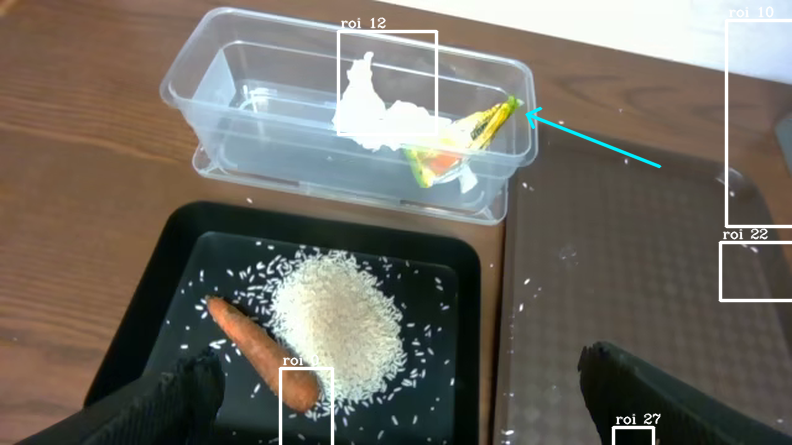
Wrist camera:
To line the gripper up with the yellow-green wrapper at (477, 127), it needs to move 81mm to the right.
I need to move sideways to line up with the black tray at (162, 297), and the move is 198mm to the left.
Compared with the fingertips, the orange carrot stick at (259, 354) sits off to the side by 107mm to the left.
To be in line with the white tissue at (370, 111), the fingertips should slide 31mm to the left.
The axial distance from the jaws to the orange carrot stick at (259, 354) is 160mm.
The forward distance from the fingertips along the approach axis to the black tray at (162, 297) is 202mm.
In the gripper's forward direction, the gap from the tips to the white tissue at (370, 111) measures 368mm.
